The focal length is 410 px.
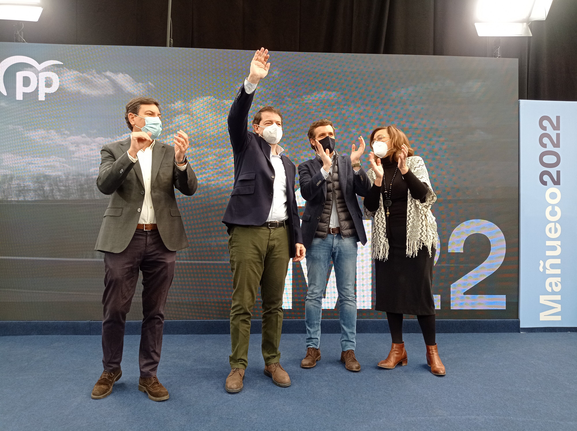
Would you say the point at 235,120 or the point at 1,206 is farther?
the point at 1,206

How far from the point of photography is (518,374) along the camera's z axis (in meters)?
2.57

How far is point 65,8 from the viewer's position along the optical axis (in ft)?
13.5

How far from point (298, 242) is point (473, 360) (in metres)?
1.52

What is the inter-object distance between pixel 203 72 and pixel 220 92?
221 mm

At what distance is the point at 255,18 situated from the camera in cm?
423

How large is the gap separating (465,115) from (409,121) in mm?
499

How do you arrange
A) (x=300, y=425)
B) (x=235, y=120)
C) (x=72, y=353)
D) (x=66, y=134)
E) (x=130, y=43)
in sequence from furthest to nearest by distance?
(x=130, y=43) → (x=66, y=134) → (x=72, y=353) → (x=235, y=120) → (x=300, y=425)

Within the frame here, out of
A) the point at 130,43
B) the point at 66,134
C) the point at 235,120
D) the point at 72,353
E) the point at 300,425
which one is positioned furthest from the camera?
the point at 130,43

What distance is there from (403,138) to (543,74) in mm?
2738

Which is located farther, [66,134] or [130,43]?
[130,43]

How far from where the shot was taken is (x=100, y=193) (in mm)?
3395

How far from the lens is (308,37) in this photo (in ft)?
14.0

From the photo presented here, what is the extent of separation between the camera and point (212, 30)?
4.19 meters

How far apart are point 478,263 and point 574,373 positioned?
3.75 feet

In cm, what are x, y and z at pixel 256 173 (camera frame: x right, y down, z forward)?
(-18, -24, 235)

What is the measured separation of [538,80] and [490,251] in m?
2.12

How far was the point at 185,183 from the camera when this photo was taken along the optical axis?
2262 mm

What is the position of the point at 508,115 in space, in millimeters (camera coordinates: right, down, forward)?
(1940, -883, 3588)

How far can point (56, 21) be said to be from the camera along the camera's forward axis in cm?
411

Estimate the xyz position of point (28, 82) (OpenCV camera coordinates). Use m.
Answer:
(-2.16, -1.11, 3.40)

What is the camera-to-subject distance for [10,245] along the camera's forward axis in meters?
3.40
